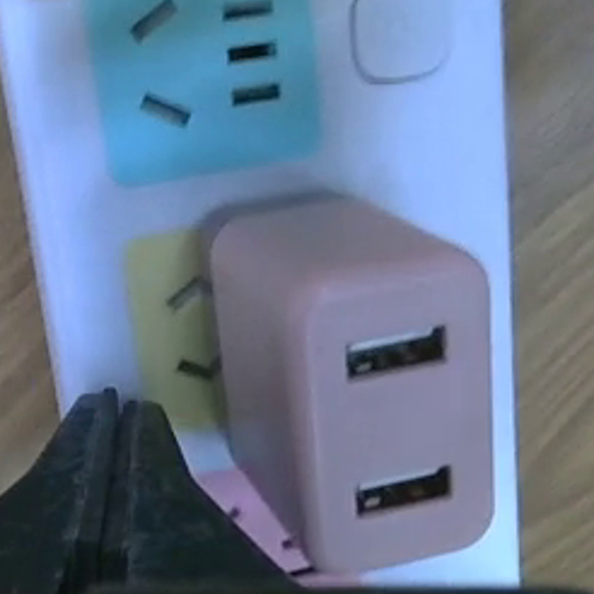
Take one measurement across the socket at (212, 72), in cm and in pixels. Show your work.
Real span ≈ 3.3 cm
Edges: (96, 91), (316, 56)
Span in pixels = √((316 − 96)² + (91 − 56)²) = 223 px
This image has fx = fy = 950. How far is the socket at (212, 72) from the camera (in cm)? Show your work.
Distance from the camera = focal length × real span / span in pixels = 950 × 3.3 / 223 = 14.1 cm
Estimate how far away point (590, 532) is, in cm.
21.3
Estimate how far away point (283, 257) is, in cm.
11.4
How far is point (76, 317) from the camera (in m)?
0.145
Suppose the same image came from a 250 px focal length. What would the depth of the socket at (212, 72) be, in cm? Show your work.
Distance from the camera = focal length × real span / span in pixels = 250 × 3.3 / 223 = 3.7 cm
